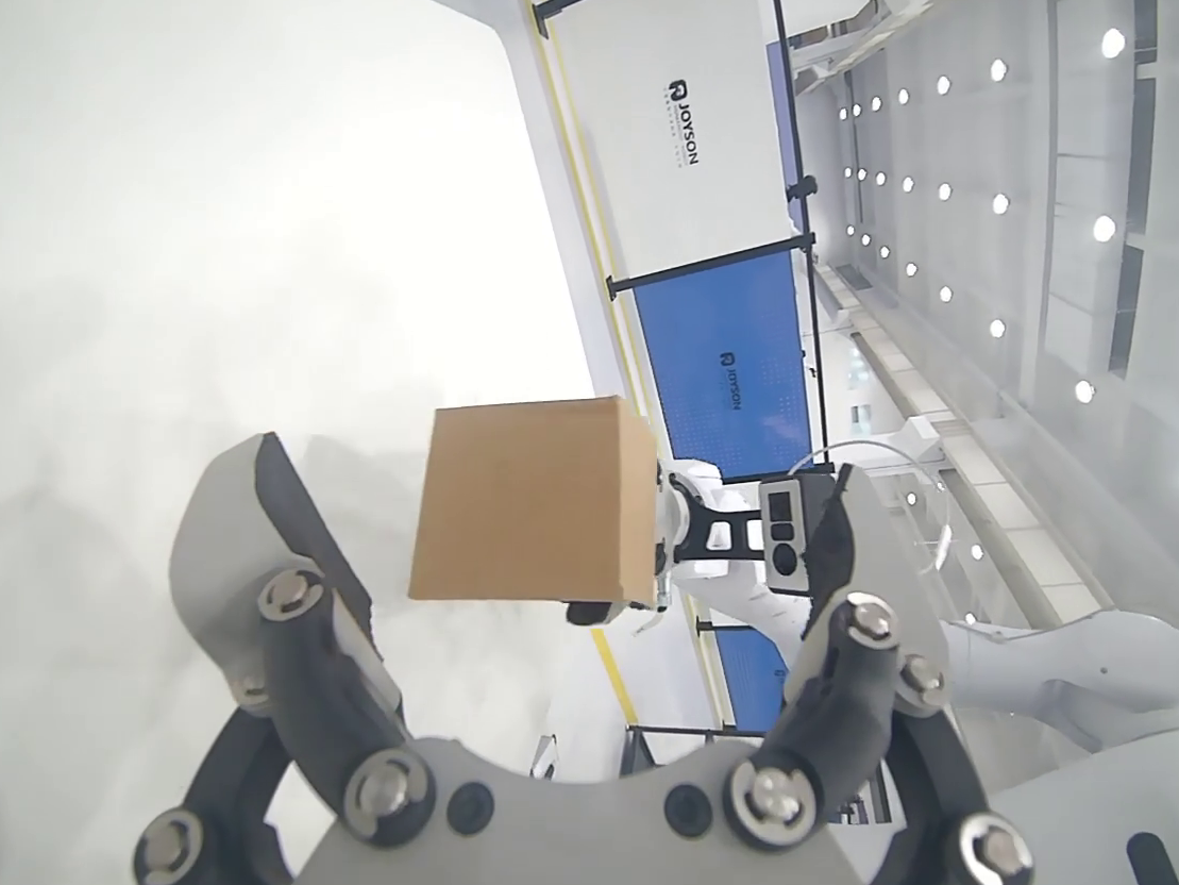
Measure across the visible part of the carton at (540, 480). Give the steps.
Real size ≈ 7.8 cm
Opposite edges: (532, 599), (546, 401)
Apparent size = sqrt((546 - 532)^2 + (599 - 401)^2) = 198 px
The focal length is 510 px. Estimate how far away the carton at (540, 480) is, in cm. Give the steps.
Distance from the camera = focal length * real size / apparent size = 510 * 7.8 / 198 = 20.1 cm
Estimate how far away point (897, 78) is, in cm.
552.5
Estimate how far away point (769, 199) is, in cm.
264.0
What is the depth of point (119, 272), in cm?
17.5
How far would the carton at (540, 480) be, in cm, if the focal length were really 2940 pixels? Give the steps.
Distance from the camera = focal length * real size / apparent size = 2940 * 7.8 / 198 = 115.8 cm
